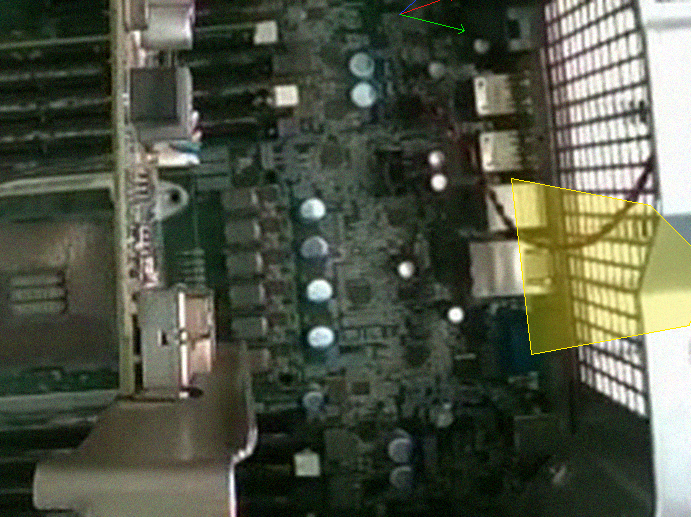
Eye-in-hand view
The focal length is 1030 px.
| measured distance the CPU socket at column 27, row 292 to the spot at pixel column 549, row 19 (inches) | 7.3 |
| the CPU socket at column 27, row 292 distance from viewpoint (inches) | 13.0 |
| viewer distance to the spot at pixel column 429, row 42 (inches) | 13.4 |
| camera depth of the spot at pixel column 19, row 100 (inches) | 12.8 |
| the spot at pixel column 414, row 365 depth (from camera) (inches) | 13.5 |
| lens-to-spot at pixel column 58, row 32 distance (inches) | 12.9 |
